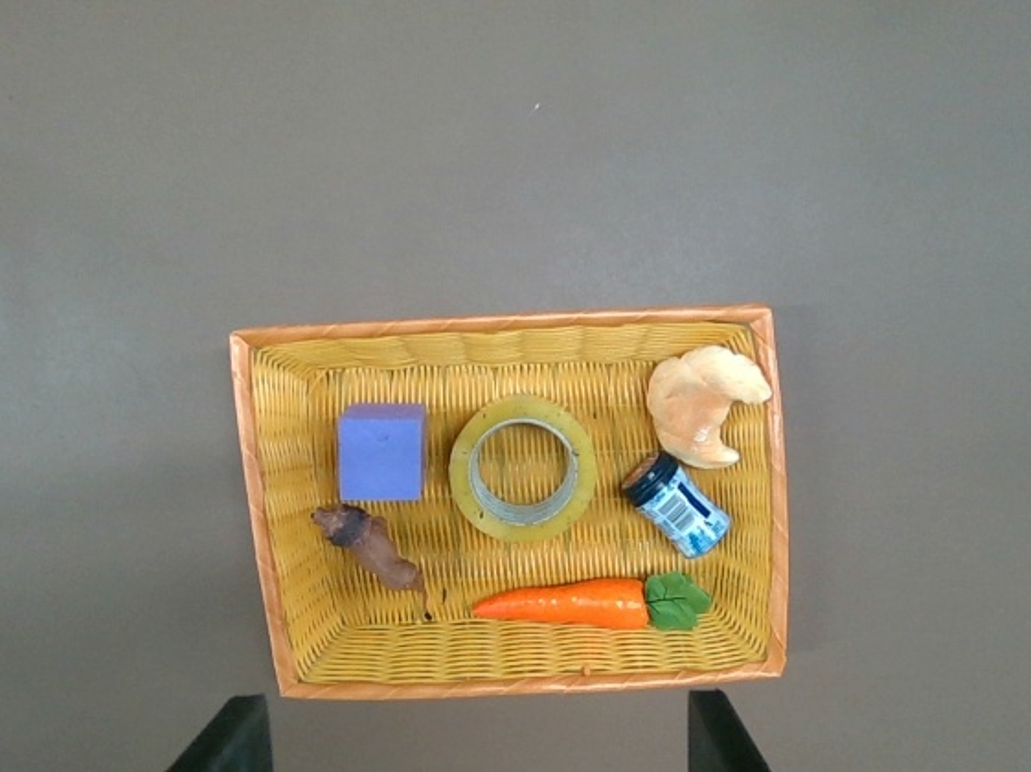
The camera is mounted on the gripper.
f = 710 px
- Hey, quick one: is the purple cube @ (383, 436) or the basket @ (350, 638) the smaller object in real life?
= purple cube
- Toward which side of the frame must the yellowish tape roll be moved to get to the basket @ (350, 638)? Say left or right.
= left
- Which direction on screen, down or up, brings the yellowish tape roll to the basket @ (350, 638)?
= down
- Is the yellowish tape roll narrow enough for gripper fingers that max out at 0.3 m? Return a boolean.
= true
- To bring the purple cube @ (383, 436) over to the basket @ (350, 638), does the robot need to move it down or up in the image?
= down
